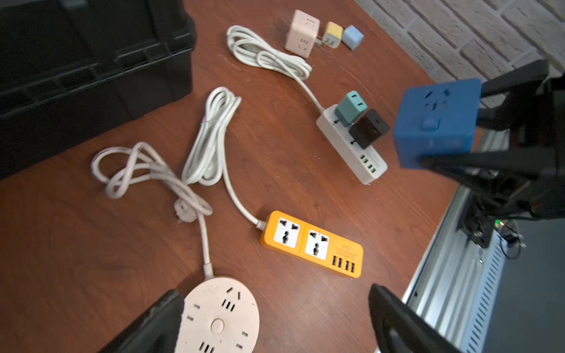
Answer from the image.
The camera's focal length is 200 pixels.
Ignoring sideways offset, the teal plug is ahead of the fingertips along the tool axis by 30.7cm.
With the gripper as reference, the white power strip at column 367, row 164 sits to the right.
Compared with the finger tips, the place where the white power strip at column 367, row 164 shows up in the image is higher.
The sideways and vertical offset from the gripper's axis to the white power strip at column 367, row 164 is 16.7cm to the right and 5.5cm down.
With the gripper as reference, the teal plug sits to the right.
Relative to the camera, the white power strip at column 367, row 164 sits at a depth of 37.0cm.
